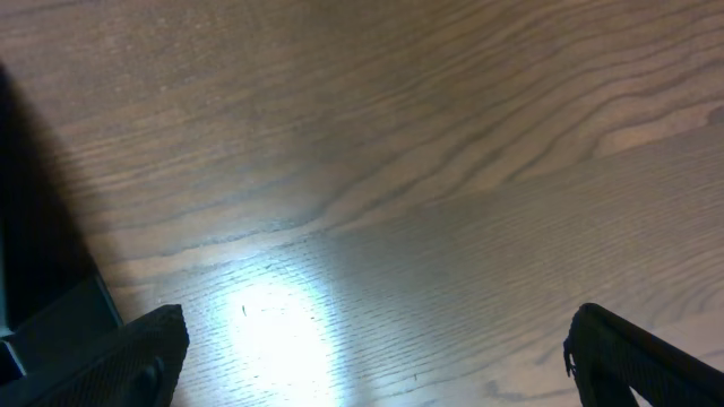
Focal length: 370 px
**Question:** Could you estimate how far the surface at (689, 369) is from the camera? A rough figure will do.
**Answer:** 6 centimetres

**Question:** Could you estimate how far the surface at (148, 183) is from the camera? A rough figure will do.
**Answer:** 26 centimetres

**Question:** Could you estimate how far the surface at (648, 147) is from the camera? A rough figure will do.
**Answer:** 30 centimetres

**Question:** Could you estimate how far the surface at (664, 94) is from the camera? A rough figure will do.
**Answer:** 29 centimetres

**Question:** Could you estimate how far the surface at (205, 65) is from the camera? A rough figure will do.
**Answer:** 25 centimetres

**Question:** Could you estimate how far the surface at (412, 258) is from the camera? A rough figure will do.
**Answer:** 30 centimetres

